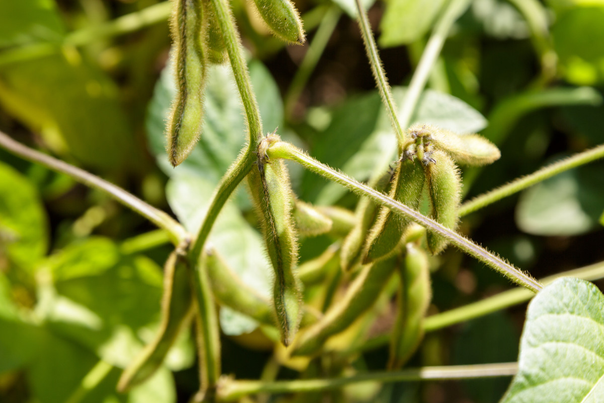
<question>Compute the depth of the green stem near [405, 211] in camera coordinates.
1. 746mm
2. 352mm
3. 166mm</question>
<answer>3</answer>
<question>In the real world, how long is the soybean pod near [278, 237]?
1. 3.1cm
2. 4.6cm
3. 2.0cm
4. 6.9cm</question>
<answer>2</answer>
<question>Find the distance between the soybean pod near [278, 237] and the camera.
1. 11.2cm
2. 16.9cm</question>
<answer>2</answer>
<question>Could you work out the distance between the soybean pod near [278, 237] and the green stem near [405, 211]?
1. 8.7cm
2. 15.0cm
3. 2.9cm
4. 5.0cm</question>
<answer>3</answer>
